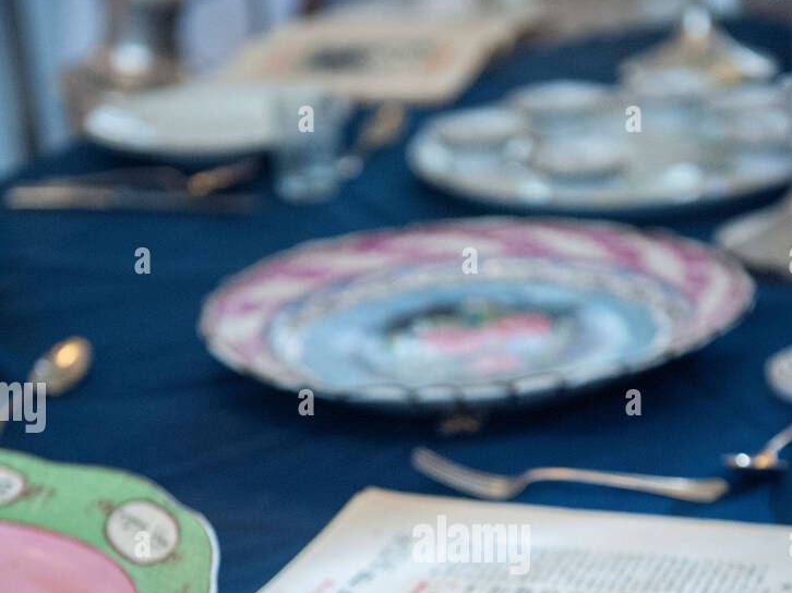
shallower of the silver pitcher located at (143, 16) and the decorative plate located at (474, 309) - The decorative plate.
the white plate located at (622, 189) measured length - 0.7 feet.
distance from the decorative plate located at (474, 309) to the silver pitcher located at (143, 16) - 1.9 feet.
length of the decorative plate located at (474, 309) - 0.9 feet.
